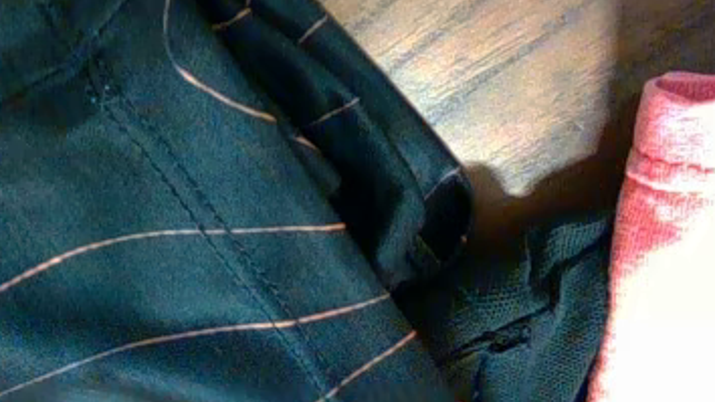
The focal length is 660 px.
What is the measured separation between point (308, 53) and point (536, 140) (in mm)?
49

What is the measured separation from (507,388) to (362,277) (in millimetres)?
47

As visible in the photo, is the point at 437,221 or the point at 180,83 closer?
the point at 180,83

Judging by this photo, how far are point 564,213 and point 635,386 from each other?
0.136ft

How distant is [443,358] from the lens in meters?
0.143

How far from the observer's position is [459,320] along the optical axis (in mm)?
141

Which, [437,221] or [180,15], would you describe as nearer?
[180,15]

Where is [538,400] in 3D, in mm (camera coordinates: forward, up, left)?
(149, -45, -40)

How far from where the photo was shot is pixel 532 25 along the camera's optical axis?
12.5cm

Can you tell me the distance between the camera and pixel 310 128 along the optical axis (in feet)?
0.404

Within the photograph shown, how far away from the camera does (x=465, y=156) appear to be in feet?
0.444

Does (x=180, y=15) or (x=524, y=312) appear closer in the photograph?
(x=180, y=15)

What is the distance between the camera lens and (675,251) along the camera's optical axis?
12.8cm

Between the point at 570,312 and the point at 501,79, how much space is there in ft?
0.164

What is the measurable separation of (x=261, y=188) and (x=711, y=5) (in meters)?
0.086

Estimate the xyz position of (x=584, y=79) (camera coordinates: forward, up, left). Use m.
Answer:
(0.132, 0.022, -0.041)

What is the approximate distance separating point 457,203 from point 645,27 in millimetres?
45

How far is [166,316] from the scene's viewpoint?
0.417ft

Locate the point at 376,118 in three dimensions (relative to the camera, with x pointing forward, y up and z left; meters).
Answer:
(0.124, 0.015, -0.003)

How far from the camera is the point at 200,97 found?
11.4 centimetres

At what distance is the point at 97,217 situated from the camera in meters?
0.120
